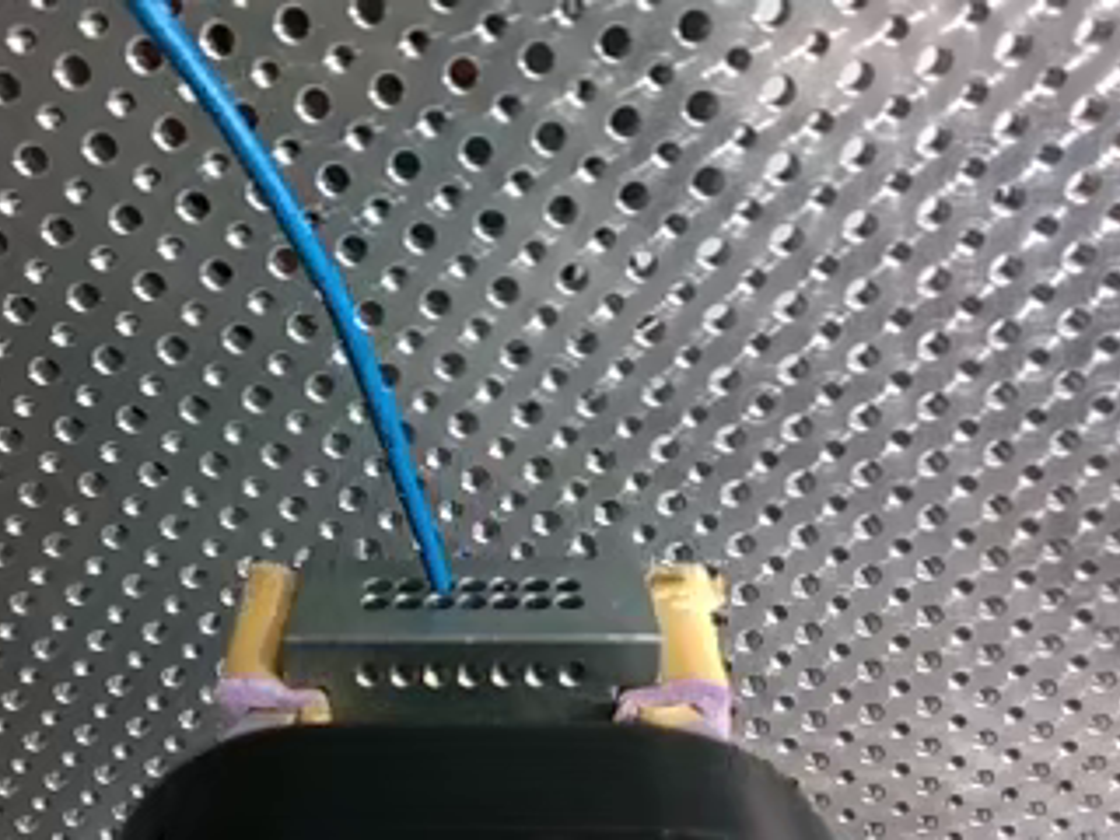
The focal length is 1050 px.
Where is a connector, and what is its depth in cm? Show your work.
Pixel: (470, 638)
Edge pixels: (281, 638), (659, 638)
Size in pixels = 659 - 281 = 378 px
Physical size ≈ 4.0 cm
Depth = focal length · physical size / size in pixels = 1050 · 4.0 / 378 = 11.1 cm
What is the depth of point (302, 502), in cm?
34.4
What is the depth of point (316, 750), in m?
0.08
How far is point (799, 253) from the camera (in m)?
0.30
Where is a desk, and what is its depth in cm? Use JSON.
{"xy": [852, 351], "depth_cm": 31.4}
